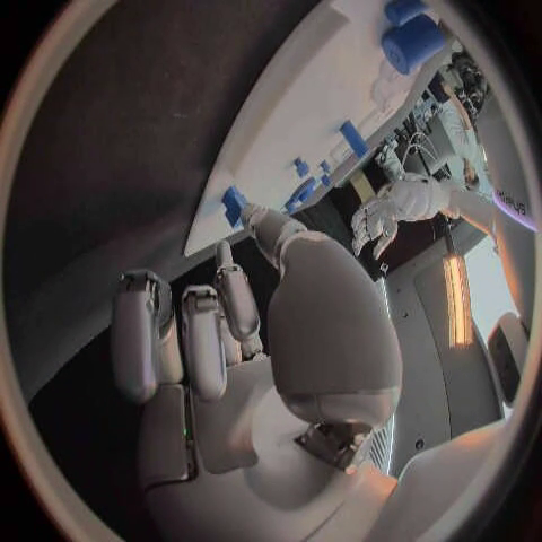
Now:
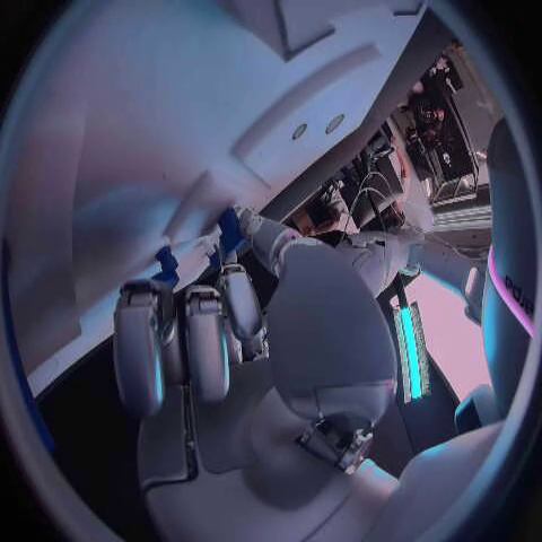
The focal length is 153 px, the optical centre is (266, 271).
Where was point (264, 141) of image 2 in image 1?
[367, 123]
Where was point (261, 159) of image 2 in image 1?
[364, 129]
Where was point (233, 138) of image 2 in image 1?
[360, 122]
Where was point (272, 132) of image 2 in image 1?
[370, 120]
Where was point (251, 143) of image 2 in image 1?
[364, 124]
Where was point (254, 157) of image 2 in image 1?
[363, 128]
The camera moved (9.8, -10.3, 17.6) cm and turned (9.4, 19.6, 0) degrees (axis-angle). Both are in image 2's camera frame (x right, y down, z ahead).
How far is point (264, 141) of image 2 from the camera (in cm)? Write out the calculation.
Same point in image 1: (367, 123)
Lens distortion: too large to triangulate
Depth ≈ 7.8 cm
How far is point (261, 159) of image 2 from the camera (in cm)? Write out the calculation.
Same point in image 1: (364, 129)
Lens distortion: too large to triangulate
Depth ≈ 9.4 cm
